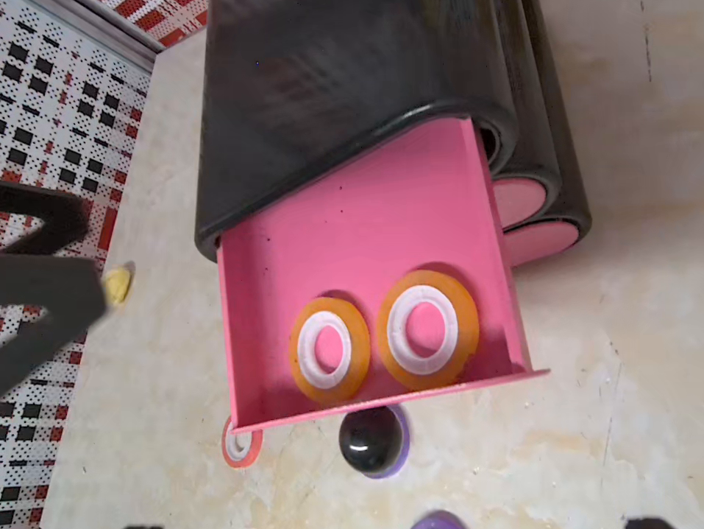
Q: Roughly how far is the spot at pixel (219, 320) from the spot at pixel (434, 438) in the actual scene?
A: 306 millimeters
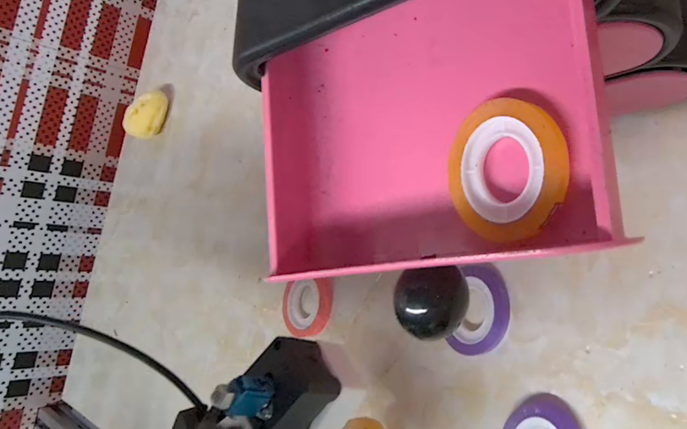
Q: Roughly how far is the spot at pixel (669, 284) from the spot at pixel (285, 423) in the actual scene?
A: 205 millimeters
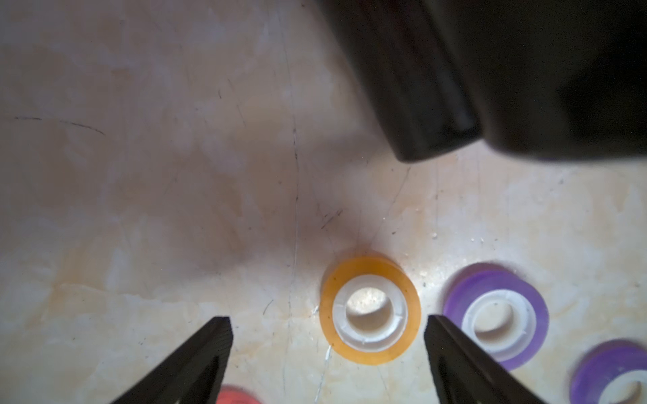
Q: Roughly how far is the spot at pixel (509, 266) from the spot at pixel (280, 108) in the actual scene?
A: 147 millimeters
